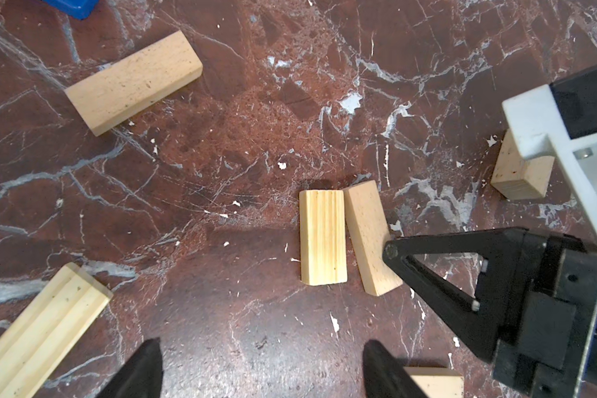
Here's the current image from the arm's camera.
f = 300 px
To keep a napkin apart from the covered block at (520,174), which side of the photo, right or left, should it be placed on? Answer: Left
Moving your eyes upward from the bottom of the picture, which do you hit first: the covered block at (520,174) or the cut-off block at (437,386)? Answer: The cut-off block
